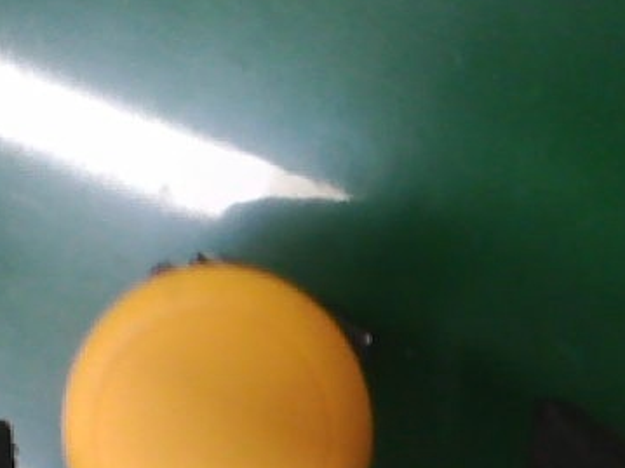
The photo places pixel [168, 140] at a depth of 0.179 metres.
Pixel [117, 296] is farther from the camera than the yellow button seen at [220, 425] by 0.063 metres.
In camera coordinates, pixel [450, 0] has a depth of 0.179 metres.
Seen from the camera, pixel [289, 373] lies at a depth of 0.117 metres.
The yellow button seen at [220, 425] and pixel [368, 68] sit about 0.091 metres from each other.
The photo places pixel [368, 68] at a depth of 0.179 metres.
